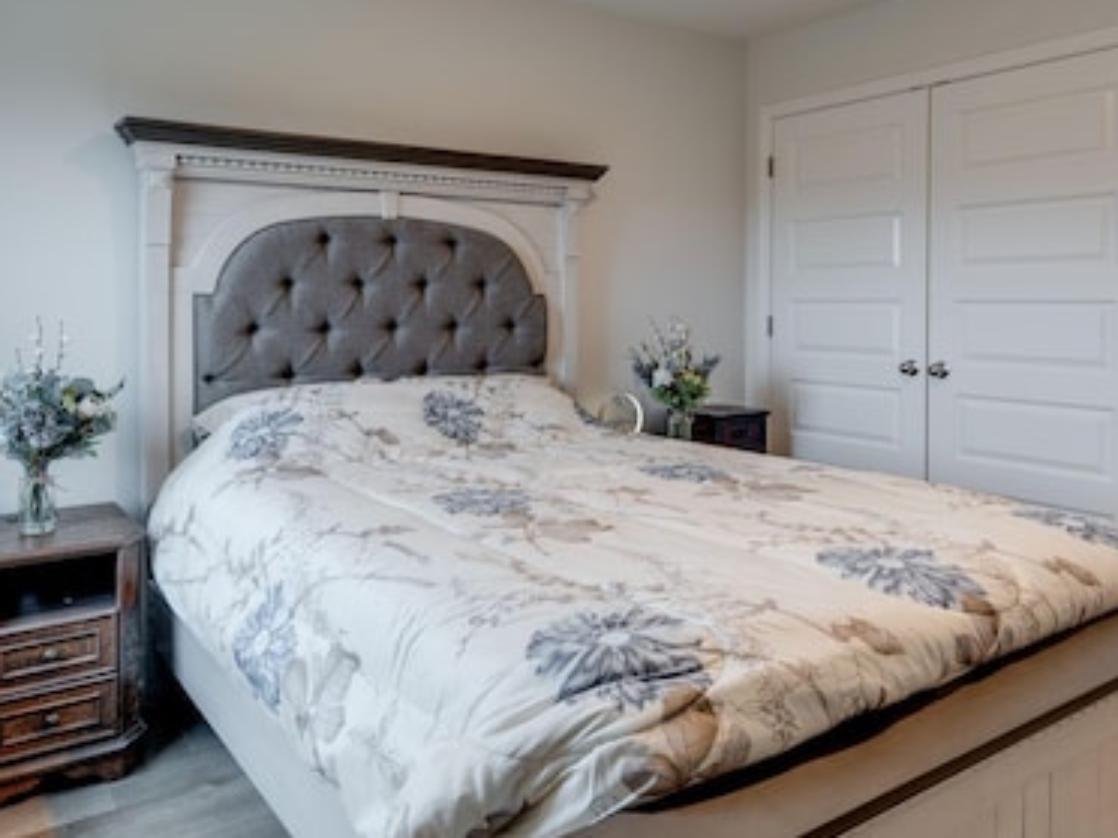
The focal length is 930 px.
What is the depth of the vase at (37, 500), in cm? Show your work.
Edges: (37, 464), (37, 536)
True span ~ 18.5 cm
Span in pixels = 536 - 464 = 72 px
Distance = focal length * true span / span in pixels = 930 * 18.5 / 72 = 239.0 cm
